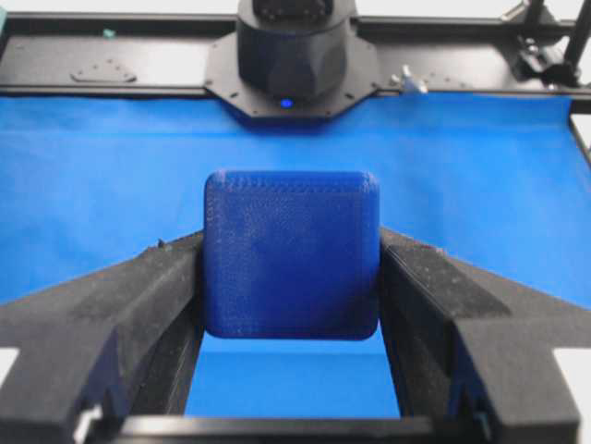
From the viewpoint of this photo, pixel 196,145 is 60.6 cm away.
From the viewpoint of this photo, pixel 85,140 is 61.2 cm away.
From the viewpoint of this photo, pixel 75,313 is 9.6 cm away.
